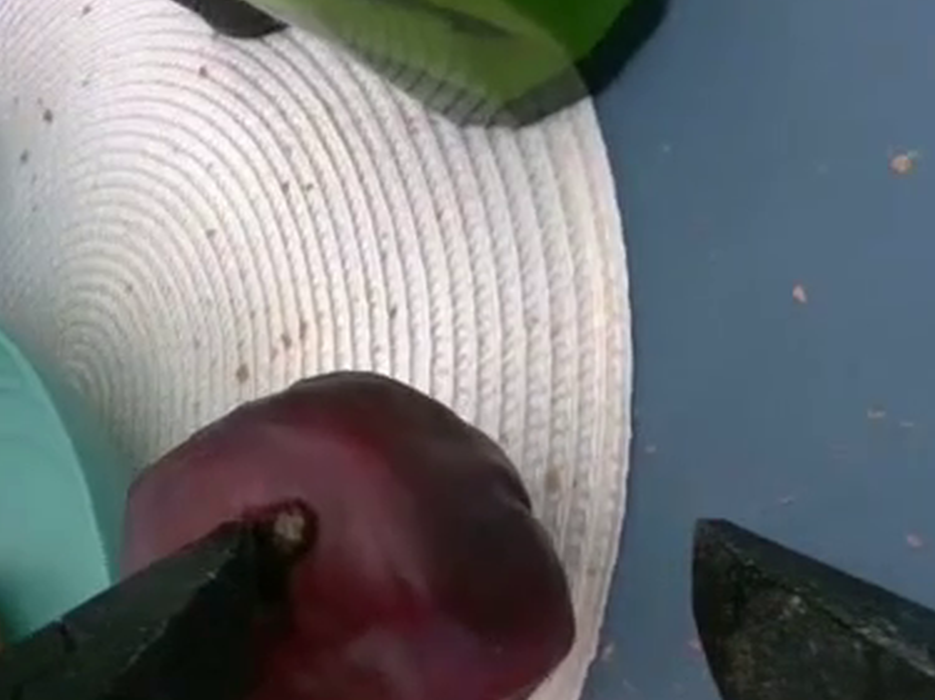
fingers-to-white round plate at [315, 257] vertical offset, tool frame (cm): 2.1 up
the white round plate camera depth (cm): 20.1
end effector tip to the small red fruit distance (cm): 1.8
